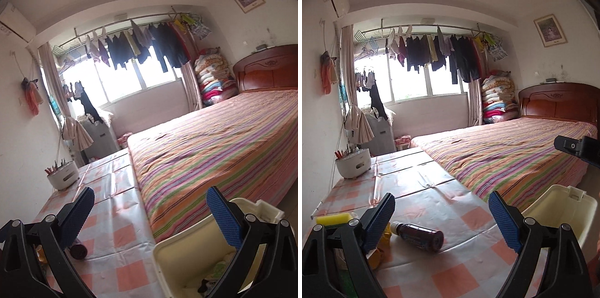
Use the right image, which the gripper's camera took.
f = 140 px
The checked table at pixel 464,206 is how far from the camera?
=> Estimated at 0.331 m.
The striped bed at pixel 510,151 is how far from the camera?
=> Estimated at 0.649 m.
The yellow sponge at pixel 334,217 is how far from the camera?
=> Estimated at 0.181 m.
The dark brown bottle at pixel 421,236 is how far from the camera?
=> Estimated at 0.202 m.
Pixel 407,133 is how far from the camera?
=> Estimated at 2.655 m.
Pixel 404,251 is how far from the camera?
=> Estimated at 0.204 m.
